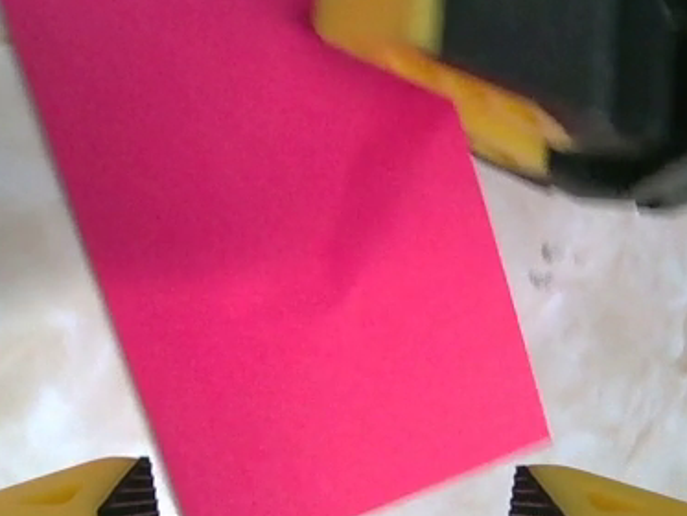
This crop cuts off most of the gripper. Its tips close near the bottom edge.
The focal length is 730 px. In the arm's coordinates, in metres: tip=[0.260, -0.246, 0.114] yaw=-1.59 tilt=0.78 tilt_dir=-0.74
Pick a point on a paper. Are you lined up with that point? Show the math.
Paper: at (277, 203)
Where the gripper would land if lowered vertically: (107, 406)
Error right in the image ≈ 0.032 m
Error up in the image ≈ 0.050 m
Image right, in the arm's axes = (cos(yaw), sin(yaw)) = (cos(-1.59), sin(-1.59)) = (-0.019, -1.000)
Image up, in the arm's axes = (-sin(yaw), cos(yaw)) = (1.000, -0.019)
Move = error right × image right + error up × image up = 0.032 × (-0.019, -1.000) + 0.050 × (1.000, -0.019) = (0.049, -0.033) m
Goal = tip + move = (0.260, -0.246) + (0.049, -0.033) = (0.309, -0.279) m
Distance to move = √(0.049² + (-0.033)²) = 0.059 m
Lined up (within 0.02 m)? 0.059 ≥ 0.02, so no
